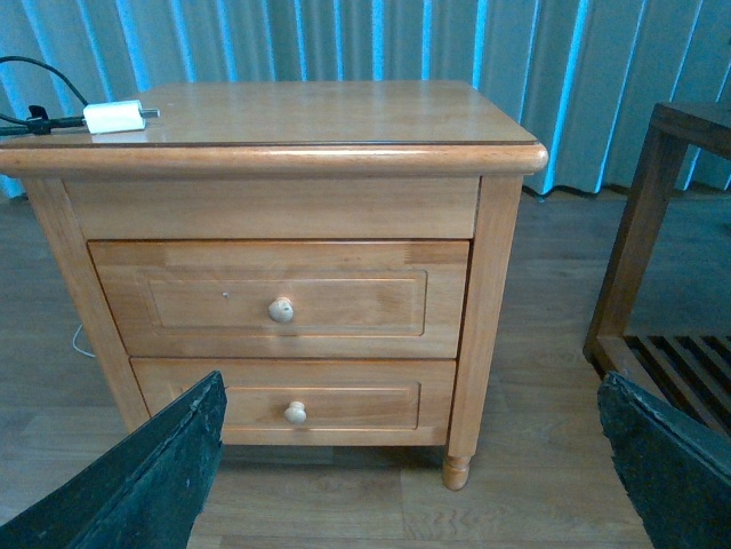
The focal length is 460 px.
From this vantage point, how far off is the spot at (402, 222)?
It's 41.8 cm away.
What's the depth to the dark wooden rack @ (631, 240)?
It's about 74.4 cm away.
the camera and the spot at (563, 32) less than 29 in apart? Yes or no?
No.
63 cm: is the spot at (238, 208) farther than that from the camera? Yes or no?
No.
